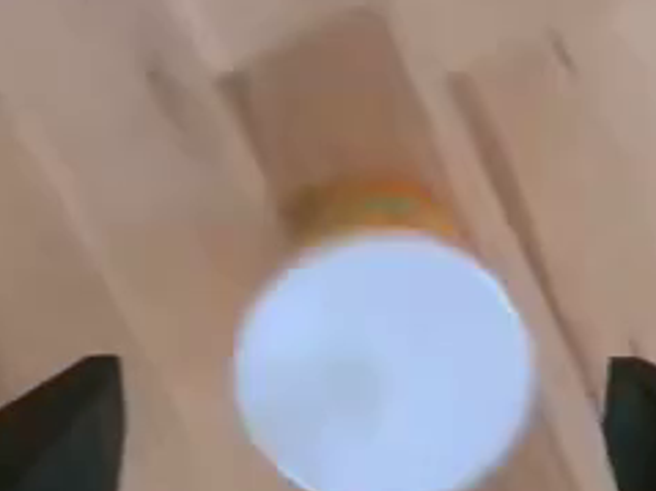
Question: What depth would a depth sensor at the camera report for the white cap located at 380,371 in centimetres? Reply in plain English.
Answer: The distance between the camera and the white cap located at 380,371 comes out to 13.5 centimetres.

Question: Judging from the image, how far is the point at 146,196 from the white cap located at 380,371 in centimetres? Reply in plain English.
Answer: The real-world distance between the point at 146,196 and the white cap located at 380,371 is approximately 8.3 centimetres.

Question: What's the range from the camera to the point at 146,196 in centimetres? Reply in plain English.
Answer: The z-distance from the camera to the point at 146,196 is 19.6 centimetres.

